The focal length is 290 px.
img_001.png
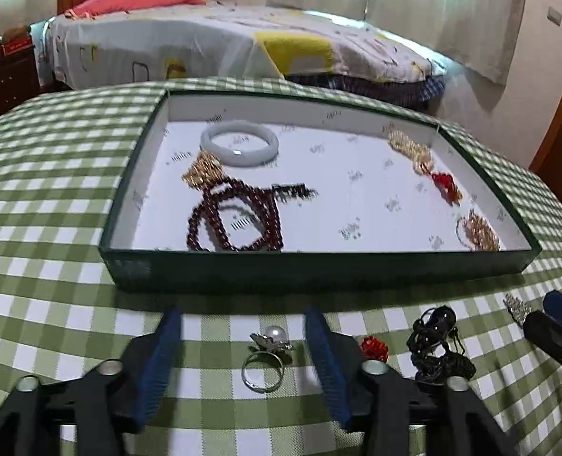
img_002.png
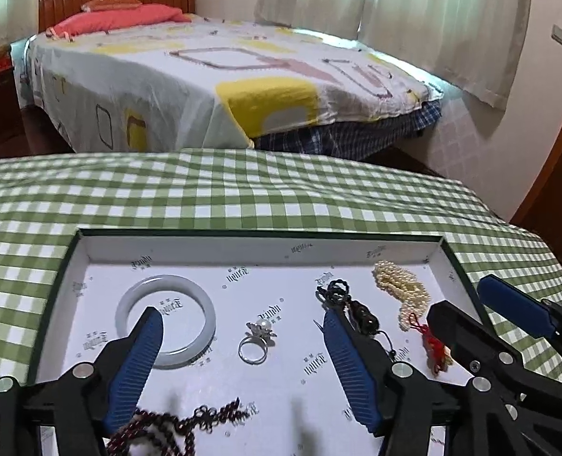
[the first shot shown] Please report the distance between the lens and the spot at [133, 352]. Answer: 7.6 centimetres from the camera.
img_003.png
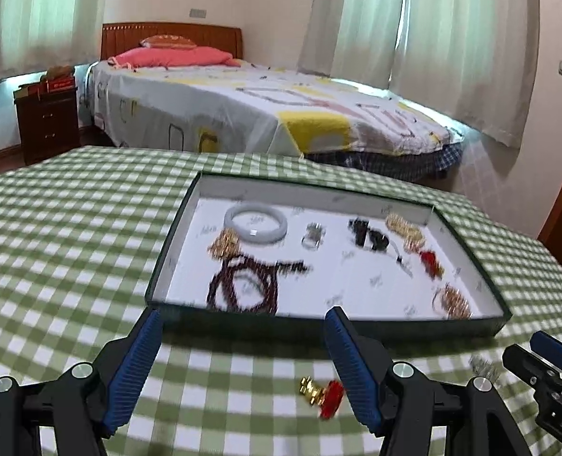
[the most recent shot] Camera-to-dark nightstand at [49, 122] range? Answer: Estimated at 141.4 centimetres.
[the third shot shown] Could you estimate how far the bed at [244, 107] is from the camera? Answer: That's 59.4 centimetres.
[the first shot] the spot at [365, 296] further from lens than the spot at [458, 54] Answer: no
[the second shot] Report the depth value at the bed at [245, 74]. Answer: Its depth is about 44.9 centimetres.
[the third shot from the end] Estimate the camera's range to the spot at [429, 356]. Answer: The depth is 13.5 centimetres.
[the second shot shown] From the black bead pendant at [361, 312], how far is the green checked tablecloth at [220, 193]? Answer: 17.8 centimetres or so.
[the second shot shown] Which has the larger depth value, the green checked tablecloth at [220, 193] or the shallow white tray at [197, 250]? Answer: That's the green checked tablecloth.
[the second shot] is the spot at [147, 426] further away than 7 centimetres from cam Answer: yes
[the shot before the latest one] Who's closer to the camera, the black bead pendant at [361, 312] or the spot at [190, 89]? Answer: The black bead pendant at [361, 312], I think.
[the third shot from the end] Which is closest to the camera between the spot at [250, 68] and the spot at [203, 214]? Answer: Going with the spot at [203, 214].
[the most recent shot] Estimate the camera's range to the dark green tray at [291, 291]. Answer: Looks like 24.9 centimetres.
